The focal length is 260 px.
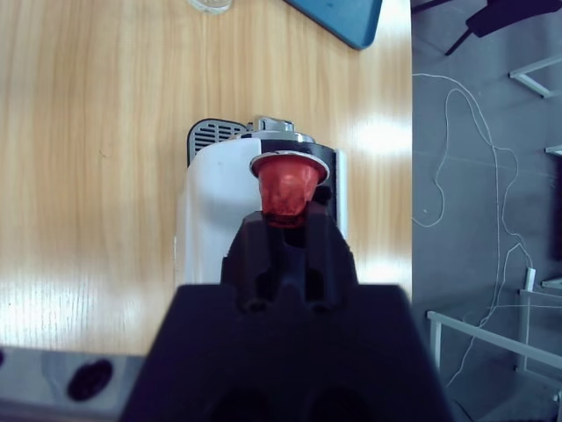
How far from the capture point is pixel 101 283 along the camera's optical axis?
0.28m

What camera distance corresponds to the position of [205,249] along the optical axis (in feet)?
0.50

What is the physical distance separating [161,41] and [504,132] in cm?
255.7

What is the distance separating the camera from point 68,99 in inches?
10.44

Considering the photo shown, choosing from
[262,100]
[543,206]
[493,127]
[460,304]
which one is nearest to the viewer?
[262,100]

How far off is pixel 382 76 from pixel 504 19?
1.36 metres

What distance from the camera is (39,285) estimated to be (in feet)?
0.84

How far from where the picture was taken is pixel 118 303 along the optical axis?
0.950ft

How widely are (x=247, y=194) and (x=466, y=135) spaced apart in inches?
84.56

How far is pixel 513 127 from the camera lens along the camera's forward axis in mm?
2070

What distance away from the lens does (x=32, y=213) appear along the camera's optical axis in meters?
0.25

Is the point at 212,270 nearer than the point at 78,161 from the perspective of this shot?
Yes

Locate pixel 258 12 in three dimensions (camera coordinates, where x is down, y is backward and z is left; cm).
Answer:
(-29.1, -35.6, 4.1)

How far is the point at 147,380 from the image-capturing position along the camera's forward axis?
0.04 metres

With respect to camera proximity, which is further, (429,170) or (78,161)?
(429,170)

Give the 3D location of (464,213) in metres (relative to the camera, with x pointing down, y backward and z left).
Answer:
(-0.073, -1.792, -1.217)

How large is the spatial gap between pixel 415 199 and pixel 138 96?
5.204 feet

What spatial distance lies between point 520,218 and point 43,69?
2.88 m

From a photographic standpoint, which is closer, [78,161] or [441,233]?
[78,161]

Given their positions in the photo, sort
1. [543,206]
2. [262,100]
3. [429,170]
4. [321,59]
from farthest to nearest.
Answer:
[543,206], [429,170], [321,59], [262,100]

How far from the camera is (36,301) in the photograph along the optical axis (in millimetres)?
256

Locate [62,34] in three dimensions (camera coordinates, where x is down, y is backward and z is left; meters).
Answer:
(-0.197, -0.260, 0.235)

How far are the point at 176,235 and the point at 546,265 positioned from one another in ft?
10.92
